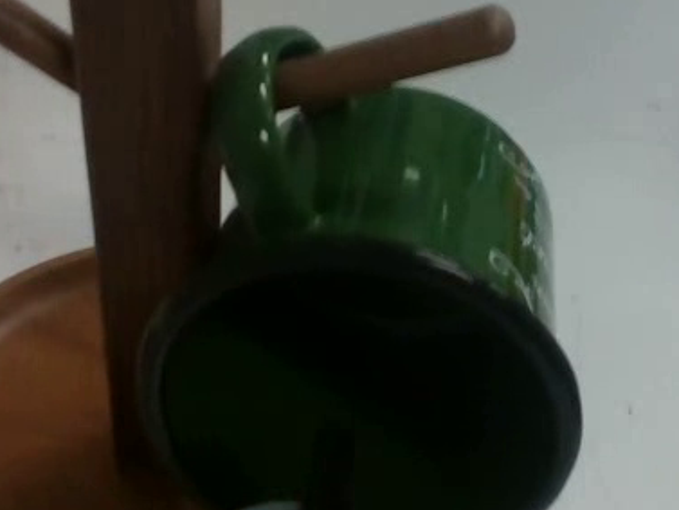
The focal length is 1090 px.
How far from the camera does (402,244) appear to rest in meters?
0.206

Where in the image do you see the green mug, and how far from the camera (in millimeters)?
(431, 238), 211 millimeters

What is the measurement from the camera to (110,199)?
9.14 inches

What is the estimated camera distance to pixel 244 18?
1.654 ft

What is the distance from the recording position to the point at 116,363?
27.4 centimetres

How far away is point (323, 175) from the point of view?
8.81 inches

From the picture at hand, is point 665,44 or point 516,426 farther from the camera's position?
point 665,44

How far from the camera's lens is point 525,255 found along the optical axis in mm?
230

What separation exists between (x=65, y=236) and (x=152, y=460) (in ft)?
0.387

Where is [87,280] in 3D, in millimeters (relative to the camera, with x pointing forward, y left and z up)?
(357, 81, -8)

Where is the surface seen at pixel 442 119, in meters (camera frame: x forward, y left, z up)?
(0.245, -0.023, 0.031)

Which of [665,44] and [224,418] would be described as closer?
[224,418]

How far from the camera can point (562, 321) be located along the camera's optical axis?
0.390m

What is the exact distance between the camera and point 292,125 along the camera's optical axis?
22.7 centimetres

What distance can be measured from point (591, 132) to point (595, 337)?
0.390 feet

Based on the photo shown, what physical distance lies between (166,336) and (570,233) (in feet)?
0.772

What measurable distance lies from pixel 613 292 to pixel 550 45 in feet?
0.519
